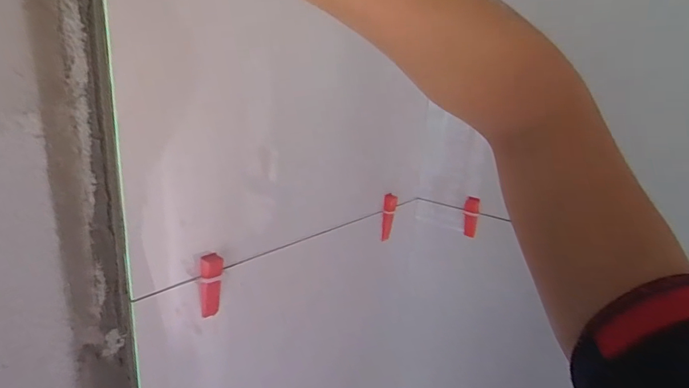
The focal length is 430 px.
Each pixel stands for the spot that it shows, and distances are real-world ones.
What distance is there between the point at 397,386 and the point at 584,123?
716 mm

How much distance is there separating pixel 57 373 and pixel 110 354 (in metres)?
0.044

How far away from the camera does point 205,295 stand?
0.448 m

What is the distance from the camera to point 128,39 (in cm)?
62.1

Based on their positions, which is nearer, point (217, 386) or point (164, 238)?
point (164, 238)

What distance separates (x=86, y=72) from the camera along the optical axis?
344mm

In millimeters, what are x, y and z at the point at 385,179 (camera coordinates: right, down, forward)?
(75, -26, 776)

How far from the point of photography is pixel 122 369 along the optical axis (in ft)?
1.368

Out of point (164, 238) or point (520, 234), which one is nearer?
point (520, 234)

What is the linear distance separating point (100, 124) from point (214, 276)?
0.178 metres

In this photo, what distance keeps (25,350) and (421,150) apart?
1.885ft

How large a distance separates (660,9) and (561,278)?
0.902ft

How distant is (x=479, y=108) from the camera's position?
0.323m

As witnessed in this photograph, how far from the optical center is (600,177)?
0.297 m

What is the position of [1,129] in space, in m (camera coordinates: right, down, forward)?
(-0.247, -0.046, 0.309)

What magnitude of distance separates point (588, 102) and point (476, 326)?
1.853 ft

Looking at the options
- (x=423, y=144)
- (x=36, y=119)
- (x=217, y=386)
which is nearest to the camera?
(x=36, y=119)

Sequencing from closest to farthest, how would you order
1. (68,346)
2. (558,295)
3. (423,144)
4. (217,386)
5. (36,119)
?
(558,295) → (36,119) → (68,346) → (423,144) → (217,386)

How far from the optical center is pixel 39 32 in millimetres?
314

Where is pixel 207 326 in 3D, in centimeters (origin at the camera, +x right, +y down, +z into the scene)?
(-28.2, 27.2, 88.3)

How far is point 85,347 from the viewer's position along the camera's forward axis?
0.386 metres

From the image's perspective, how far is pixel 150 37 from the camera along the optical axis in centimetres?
63.5

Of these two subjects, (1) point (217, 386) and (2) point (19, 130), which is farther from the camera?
(1) point (217, 386)
